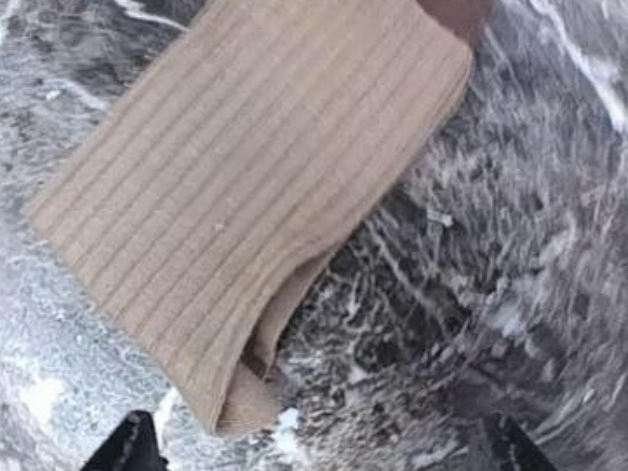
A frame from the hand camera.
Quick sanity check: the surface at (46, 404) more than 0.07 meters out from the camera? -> Yep
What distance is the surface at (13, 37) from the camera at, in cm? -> 17.3 centimeters
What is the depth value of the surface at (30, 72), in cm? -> 17.3 centimeters
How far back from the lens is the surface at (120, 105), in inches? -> 6.8 inches
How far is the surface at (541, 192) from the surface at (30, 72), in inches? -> 6.8 inches
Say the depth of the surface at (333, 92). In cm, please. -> 17.3 centimeters
